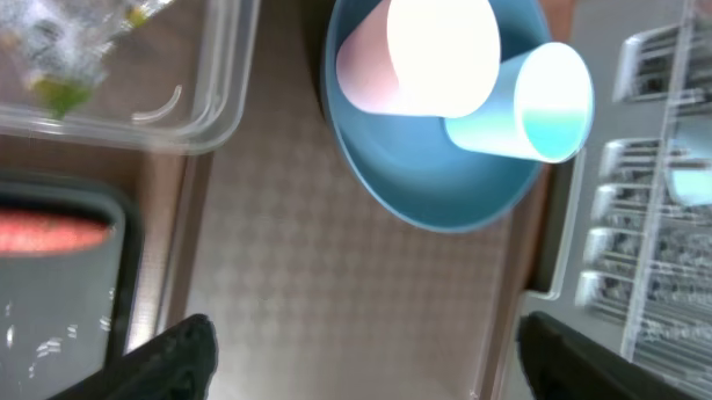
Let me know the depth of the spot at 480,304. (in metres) The camera is 0.350 metres from the spot at 480,304.
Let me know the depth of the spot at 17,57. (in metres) The camera is 0.183 metres from the spot at 17,57.
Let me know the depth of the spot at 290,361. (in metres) The camera is 0.265 metres from the spot at 290,361.
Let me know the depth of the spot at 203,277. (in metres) The camera is 0.232 metres from the spot at 203,277.
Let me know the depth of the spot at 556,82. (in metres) The camera is 0.251 metres from the spot at 556,82.
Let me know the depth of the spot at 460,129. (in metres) The camera is 0.284 metres from the spot at 460,129.
